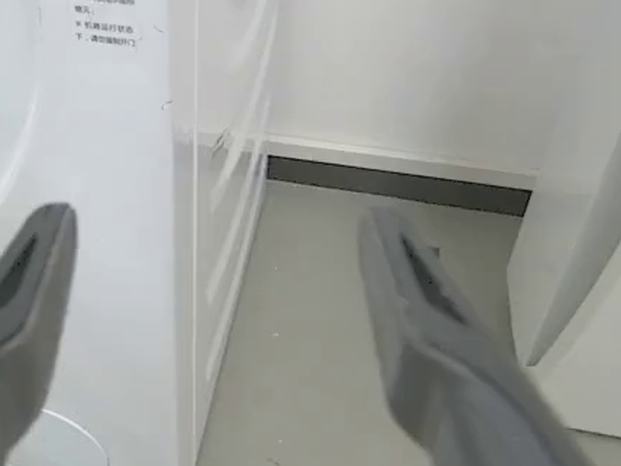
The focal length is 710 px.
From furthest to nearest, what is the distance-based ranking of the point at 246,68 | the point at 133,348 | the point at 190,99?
the point at 246,68 → the point at 133,348 → the point at 190,99

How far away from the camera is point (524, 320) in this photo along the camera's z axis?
2.496 ft

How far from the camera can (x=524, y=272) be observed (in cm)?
79.0

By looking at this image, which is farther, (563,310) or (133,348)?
(563,310)

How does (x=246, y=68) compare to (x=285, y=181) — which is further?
(x=285, y=181)

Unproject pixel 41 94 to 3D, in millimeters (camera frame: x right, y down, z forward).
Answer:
(-136, -70, 343)

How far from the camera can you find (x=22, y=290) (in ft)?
0.292

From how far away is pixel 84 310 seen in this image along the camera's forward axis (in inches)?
17.40

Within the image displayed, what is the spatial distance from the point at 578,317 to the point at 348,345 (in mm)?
248

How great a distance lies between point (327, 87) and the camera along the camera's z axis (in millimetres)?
907

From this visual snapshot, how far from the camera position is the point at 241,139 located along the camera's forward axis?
0.632 metres

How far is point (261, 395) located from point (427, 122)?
0.407 m

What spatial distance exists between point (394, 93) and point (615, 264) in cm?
39.1

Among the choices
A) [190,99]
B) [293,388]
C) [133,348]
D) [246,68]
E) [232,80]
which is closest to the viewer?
[190,99]

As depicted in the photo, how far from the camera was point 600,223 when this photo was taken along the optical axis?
2.000 feet

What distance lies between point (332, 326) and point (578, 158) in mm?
315

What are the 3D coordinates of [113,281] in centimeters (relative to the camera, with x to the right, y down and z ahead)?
(-11.9, 2.9, 42.2)

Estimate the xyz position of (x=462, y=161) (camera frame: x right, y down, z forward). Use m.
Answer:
(0.192, -0.094, 0.950)

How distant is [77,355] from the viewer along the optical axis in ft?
1.553

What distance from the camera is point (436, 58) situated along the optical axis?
864 millimetres

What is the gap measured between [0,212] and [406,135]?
62.9 cm

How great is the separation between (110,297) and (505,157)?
0.636m

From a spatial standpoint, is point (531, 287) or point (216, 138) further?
point (531, 287)
